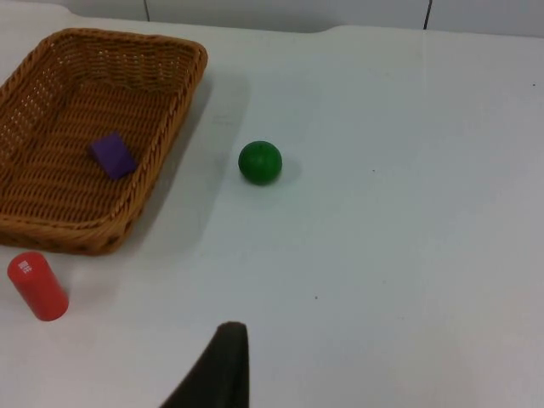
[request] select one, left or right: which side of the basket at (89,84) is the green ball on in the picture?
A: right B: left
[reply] A
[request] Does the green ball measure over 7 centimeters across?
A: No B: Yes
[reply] A
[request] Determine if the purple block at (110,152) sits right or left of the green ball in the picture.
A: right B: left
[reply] B
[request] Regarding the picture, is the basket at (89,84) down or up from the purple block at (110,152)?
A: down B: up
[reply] B
